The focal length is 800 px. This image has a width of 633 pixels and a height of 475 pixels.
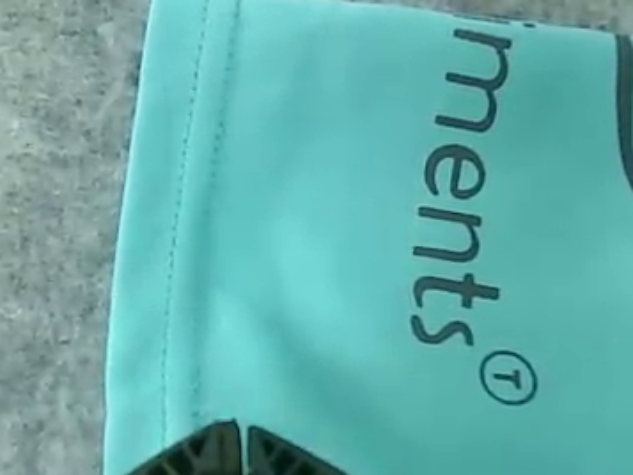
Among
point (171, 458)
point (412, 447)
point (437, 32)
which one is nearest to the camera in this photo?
point (171, 458)

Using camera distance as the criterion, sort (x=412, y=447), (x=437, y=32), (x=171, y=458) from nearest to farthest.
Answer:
(x=171, y=458) → (x=412, y=447) → (x=437, y=32)

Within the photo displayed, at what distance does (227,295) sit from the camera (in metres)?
0.153

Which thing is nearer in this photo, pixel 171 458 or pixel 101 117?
pixel 171 458

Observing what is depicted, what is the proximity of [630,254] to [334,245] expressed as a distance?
0.058 metres

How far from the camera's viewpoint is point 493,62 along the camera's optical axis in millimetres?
168

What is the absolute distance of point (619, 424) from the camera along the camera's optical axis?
150 millimetres

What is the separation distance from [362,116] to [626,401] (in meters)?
0.075

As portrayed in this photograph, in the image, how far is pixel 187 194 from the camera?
157 millimetres

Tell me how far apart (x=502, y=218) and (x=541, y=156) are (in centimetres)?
1.5

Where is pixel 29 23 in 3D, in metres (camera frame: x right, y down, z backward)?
(-0.063, -0.046, -0.178)

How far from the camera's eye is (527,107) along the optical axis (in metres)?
0.167

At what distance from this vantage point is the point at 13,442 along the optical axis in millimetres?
153

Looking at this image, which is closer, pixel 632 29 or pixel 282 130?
pixel 282 130

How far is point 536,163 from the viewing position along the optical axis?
164 millimetres

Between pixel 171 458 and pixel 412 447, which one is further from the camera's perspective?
pixel 412 447

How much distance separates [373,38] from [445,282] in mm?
52

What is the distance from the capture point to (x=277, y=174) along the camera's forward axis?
0.160 m

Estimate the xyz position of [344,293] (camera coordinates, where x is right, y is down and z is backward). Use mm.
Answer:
(5, 11, -154)

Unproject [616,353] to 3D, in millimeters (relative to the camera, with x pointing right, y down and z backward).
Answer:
(57, 22, -154)

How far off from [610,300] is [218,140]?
0.271 feet

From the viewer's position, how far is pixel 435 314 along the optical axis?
0.154 metres

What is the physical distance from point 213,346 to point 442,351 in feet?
0.143
